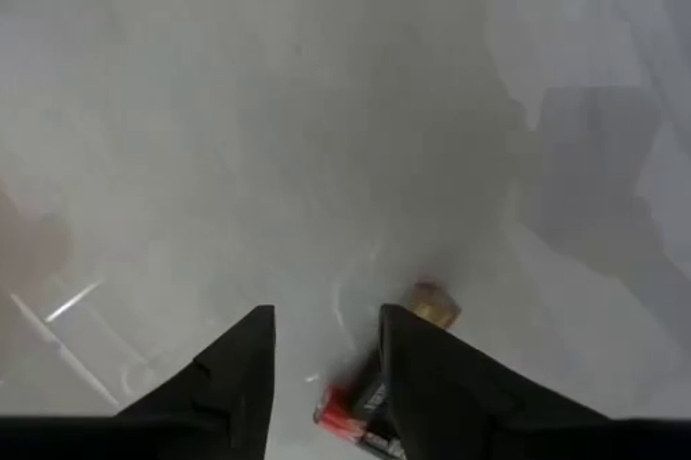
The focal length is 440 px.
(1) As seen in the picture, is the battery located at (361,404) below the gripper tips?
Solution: yes
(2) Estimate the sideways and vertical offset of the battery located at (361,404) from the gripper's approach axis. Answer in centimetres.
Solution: 1.4 right, then 3.7 down
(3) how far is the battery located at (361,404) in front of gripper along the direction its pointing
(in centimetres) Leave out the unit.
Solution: 1.7
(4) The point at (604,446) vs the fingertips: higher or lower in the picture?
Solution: lower
